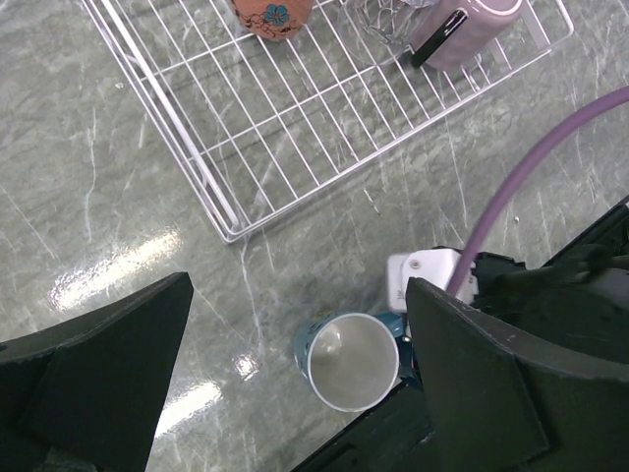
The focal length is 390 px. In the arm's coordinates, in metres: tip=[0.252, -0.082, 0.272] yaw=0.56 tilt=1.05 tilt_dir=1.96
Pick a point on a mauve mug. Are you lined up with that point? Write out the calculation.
Mauve mug: at (457, 29)
Going straight down, the gripper lands at: (239, 289)
Gap right in the image ≈ 0.195 m
Gap up in the image ≈ 0.258 m
Image right, in the arm's axes = (cos(yaw), sin(yaw)) = (cos(0.56), sin(0.56)) = (0.847, 0.531)
Image up, in the arm's axes = (-sin(yaw), cos(yaw)) = (-0.531, 0.847)
Move = gap right · image right + gap up · image up = 0.195 · (0.847, 0.531) + 0.258 · (-0.531, 0.847) = (0.028, 0.322) m
Goal = tip + move = (0.252, -0.082) + (0.028, 0.322) = (0.280, 0.240) m
Distance to move = √(0.028² + 0.322²) = 0.323 m
Lined up (within 0.02 m)? 0.323 ≥ 0.02, so no
